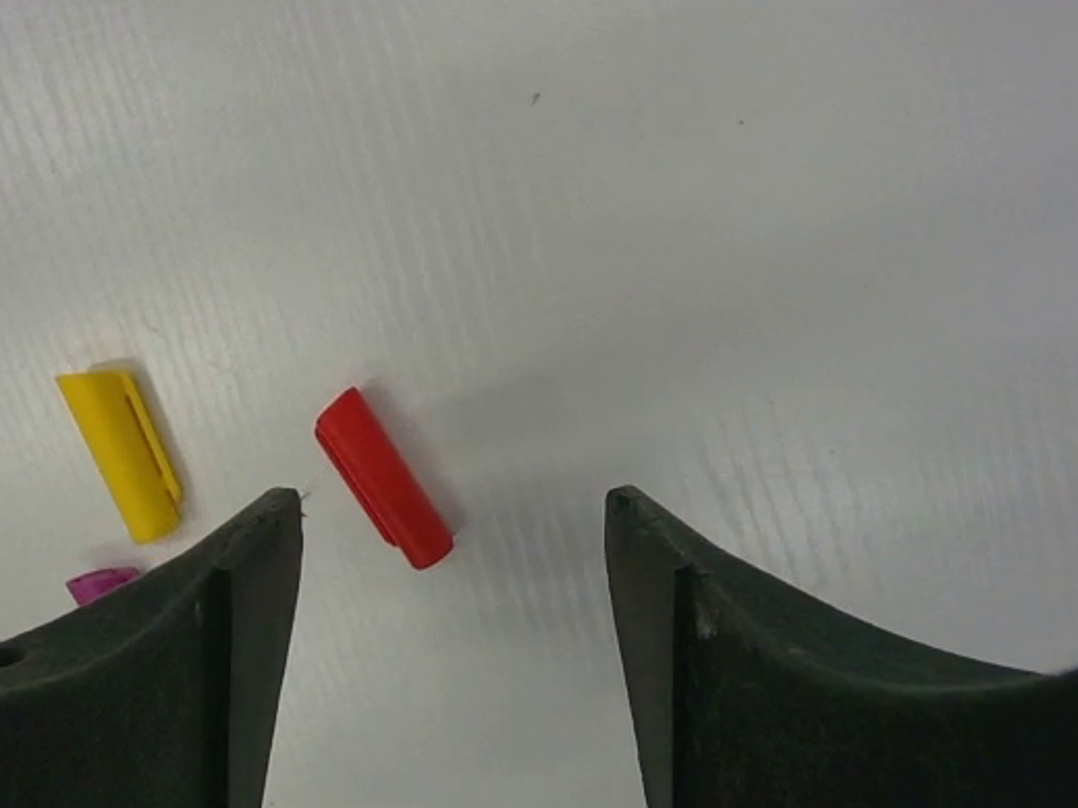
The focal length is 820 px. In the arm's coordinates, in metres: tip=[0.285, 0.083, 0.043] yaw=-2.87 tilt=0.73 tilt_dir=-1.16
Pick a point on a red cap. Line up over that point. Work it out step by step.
Red cap: at (349, 433)
Going straight down, the gripper lands at: (471, 466)
Offset right in the image ≈ -0.025 m
Offset up in the image ≈ 0.009 m
Image right, in the arm's axes = (cos(yaw), sin(yaw)) = (cos(-2.87), sin(-2.87)) = (-0.963, -0.268)
Image up, in the arm's axes = (-sin(yaw), cos(yaw)) = (0.268, -0.963)
Move = offset right × image right + offset up × image up = -0.025 × (-0.963, -0.268) + 0.009 × (0.268, -0.963) = (0.026, -0.002) m
New position = tip + move = (0.285, 0.083) + (0.026, -0.002) = (0.311, 0.081) m
Distance to move = √(0.026² + (-0.002)²) = 0.026 m
Lined up already (within 0.02 m)? 0.026 ≥ 0.02, so no
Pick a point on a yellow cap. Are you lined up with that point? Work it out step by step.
Yellow cap: at (104, 401)
Going straight down, the gripper lands at: (471, 466)
Offset right in the image ≈ -0.079 m
Offset up in the image ≈ 0.015 m
Image right, in the arm's axes = (cos(yaw), sin(yaw)) = (cos(-2.87), sin(-2.87)) = (-0.963, -0.268)
Image up, in the arm's axes = (-sin(yaw), cos(yaw)) = (0.268, -0.963)
Move = offset right × image right + offset up × image up = -0.079 × (-0.963, -0.268) + 0.015 × (0.268, -0.963) = (0.080, 0.007) m
New position = tip + move = (0.285, 0.083) + (0.080, 0.007) = (0.365, 0.090) m
Distance to move = √(0.080² + 0.007²) = 0.080 m
Lined up (within 0.02 m)? 0.080 ≥ 0.02, so no
